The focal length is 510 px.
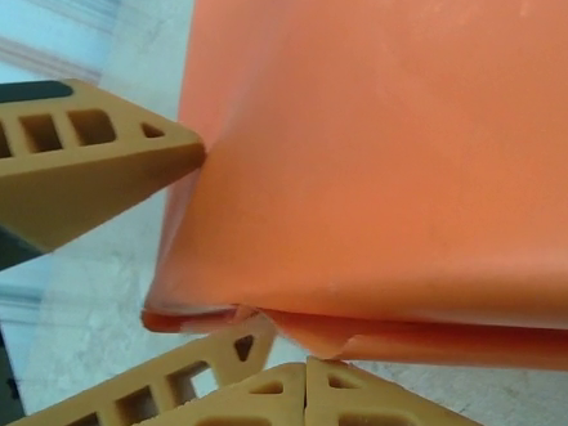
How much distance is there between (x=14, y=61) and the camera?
2.096ft

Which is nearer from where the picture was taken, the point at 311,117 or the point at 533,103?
the point at 533,103

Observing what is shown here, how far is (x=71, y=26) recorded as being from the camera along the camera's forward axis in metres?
0.67

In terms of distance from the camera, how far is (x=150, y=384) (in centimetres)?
10.6

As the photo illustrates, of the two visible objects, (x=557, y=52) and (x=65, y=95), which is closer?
(x=557, y=52)

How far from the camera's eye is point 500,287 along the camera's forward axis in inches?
2.57

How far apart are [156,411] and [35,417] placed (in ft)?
0.07

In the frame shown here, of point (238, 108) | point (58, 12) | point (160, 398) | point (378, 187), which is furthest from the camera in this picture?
point (58, 12)

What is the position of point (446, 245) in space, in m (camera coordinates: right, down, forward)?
(0.023, 0.005, 0.072)

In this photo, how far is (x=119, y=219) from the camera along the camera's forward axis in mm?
450

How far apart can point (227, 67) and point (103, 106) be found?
0.04 meters

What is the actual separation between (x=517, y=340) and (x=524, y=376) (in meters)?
0.06

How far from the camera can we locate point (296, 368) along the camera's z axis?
0.09 meters

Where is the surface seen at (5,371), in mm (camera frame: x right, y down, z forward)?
(-78, 45, 146)

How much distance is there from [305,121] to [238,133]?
0.03 meters

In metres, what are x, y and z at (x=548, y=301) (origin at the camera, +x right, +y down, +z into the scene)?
(0.033, 0.011, 0.062)

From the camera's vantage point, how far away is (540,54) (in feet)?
0.22

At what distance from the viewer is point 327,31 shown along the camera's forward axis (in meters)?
0.10

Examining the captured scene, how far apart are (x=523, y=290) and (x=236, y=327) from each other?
0.07 m

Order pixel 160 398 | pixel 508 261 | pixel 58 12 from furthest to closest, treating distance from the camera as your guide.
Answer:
pixel 58 12 > pixel 160 398 > pixel 508 261

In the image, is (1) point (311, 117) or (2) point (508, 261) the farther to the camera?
(1) point (311, 117)

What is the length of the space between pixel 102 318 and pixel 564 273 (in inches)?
16.29

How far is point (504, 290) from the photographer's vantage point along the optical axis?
2.56 inches
